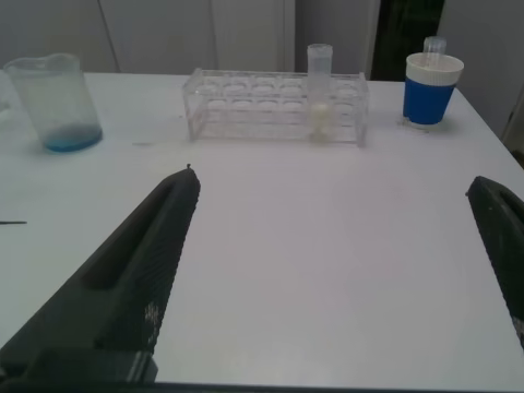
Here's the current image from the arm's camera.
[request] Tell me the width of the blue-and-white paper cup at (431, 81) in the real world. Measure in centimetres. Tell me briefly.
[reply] 6.4 centimeters
